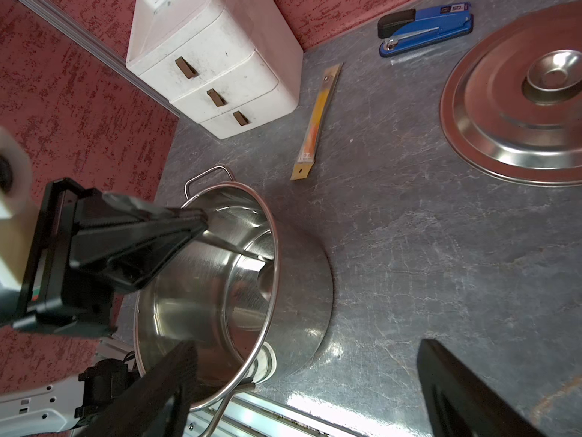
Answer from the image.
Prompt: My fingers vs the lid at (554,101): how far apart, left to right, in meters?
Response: right 0.313 m

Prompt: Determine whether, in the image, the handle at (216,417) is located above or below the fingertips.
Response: below

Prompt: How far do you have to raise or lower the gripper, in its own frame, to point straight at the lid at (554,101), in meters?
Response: up 0.064 m

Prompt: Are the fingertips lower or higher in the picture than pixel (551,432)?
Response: higher

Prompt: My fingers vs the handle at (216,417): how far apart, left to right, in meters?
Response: left 0.087 m

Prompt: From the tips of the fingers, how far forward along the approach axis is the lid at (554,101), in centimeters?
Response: approx. 28.2 cm

